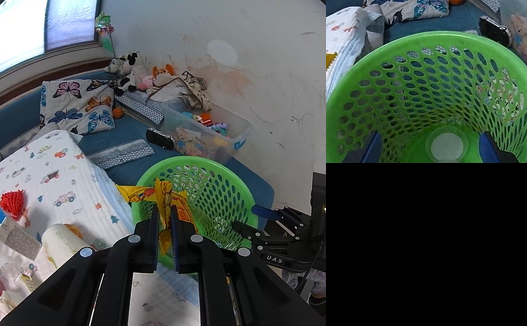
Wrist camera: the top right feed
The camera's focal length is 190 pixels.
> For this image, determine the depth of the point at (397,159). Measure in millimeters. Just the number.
361
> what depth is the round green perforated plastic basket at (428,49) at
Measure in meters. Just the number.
0.299
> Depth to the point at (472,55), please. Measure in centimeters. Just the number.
27.4
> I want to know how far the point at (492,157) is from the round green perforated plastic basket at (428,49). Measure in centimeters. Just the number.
23.2
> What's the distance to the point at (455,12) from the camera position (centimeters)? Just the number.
101.9
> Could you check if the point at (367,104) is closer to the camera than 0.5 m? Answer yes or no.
Yes.
